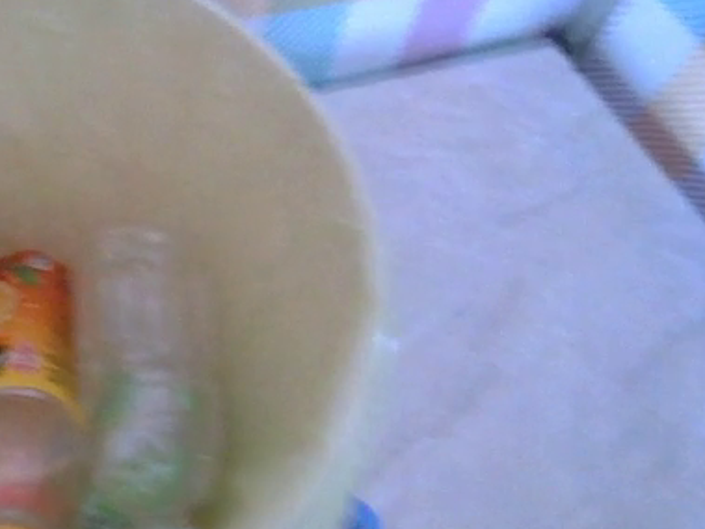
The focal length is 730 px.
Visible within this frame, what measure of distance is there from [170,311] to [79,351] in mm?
53

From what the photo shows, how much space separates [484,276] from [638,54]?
392 millimetres

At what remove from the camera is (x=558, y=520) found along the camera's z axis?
1.770 feet

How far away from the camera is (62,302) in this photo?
375 millimetres

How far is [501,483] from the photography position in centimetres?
54.2

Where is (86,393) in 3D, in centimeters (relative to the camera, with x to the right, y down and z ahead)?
(-12.5, 6.1, 32.9)

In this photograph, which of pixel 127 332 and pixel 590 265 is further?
pixel 590 265

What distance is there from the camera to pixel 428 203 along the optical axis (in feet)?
2.23

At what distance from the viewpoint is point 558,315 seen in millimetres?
652

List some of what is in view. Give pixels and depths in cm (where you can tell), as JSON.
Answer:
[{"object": "clear bottle", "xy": [146, 431]}, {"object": "yellow-capped bottle", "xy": [12, 449], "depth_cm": 30.6}]

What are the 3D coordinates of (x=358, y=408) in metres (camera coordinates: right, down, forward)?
(0.001, 0.040, 0.201)

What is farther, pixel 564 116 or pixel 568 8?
pixel 568 8

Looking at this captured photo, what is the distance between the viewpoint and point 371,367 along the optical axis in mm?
209

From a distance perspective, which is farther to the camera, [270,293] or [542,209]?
[542,209]

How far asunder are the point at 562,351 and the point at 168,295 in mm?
401

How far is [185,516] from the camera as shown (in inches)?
12.62

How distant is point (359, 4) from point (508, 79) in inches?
8.12

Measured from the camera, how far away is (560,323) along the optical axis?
0.65 m
